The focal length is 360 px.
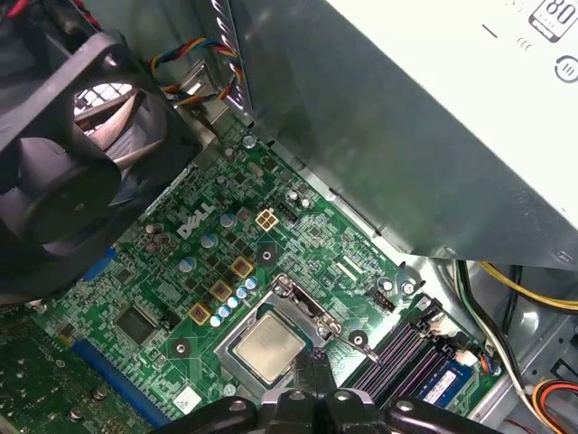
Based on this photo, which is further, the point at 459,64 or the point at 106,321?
the point at 106,321

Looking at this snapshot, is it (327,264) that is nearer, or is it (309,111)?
(309,111)

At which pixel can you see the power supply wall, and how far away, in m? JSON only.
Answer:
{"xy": [434, 108], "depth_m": 0.083}

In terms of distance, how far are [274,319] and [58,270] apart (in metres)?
0.113

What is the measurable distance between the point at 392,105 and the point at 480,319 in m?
0.175

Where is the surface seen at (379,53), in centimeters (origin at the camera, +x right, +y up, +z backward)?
(2.1, 3.9, -8.2)

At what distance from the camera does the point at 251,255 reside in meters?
0.218

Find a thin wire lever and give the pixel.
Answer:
(369,352)

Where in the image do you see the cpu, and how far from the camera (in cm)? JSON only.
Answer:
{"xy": [269, 348], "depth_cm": 21.0}

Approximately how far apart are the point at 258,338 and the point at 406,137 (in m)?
0.150

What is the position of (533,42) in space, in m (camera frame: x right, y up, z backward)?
(0.056, 0.041, -0.081)

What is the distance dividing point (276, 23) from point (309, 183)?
0.405 ft

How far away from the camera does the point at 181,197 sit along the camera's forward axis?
219 mm

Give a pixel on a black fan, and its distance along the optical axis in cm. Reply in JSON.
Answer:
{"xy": [62, 164], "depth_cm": 10.6}

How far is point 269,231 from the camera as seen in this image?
0.719 feet

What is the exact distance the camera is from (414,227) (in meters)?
0.165

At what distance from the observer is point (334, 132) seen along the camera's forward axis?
0.145 metres

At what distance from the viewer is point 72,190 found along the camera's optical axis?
0.365ft

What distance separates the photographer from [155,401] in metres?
0.211

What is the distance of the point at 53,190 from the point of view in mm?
105

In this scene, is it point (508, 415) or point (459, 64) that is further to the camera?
point (508, 415)
